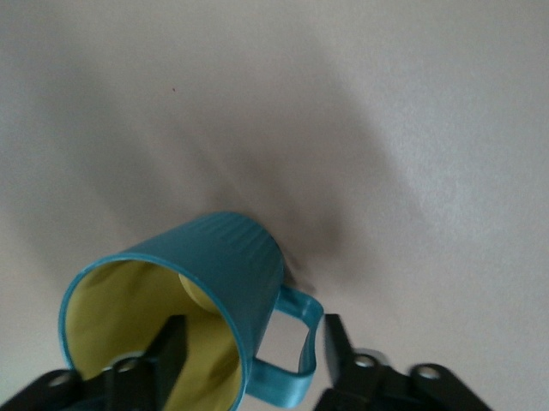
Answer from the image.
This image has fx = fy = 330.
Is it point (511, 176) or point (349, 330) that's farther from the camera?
point (349, 330)
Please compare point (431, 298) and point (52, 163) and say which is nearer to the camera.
point (431, 298)
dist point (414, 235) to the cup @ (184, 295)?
~0.142 m
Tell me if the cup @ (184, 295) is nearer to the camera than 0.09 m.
no
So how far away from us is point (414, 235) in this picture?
~0.188 m
